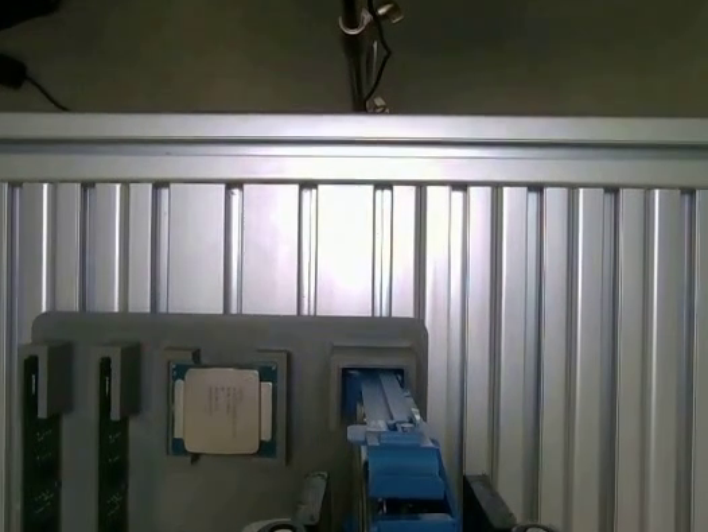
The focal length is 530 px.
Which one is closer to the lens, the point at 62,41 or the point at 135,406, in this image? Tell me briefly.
Closer: the point at 135,406
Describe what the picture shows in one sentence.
A grey fixture holding computer parts and a blue connector sits on a ribbed metal surface, with gripper fingers at the bottom edge.
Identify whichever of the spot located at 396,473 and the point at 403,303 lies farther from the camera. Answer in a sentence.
The point at 403,303 is farther.
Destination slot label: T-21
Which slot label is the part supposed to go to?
Slot T-21
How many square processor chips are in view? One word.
One
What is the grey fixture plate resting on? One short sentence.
It's resting on the ribbed silver metal surface.
